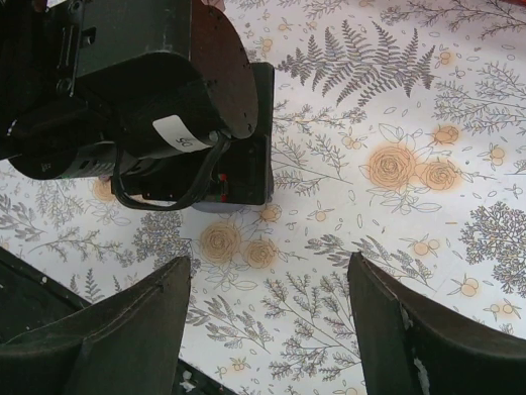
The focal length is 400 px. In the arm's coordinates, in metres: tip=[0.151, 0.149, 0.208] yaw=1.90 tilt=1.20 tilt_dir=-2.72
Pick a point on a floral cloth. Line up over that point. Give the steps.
Floral cloth: at (435, 134)
Going straight down, the gripper lands at: (330, 309)
Offset right in the picture ≈ 0.101 m
Offset up in the picture ≈ 0.150 m
Picture right, in the arm's axes = (cos(yaw), sin(yaw)) = (cos(1.90), sin(1.90)) = (-0.323, 0.946)
Picture up, in the arm's axes = (-sin(yaw), cos(yaw)) = (-0.946, -0.323)
Move = offset right · picture right + offset up · picture up = 0.101 · (-0.323, 0.946) + 0.150 · (-0.946, -0.323) = (-0.175, 0.047) m
Goal = tip + move = (0.151, 0.149) + (-0.175, 0.047) = (-0.024, 0.196) m
Distance to move = √((-0.175)² + 0.047²) = 0.181 m
Already lined up (within 0.02 m)? 0.181 ≥ 0.02, so no
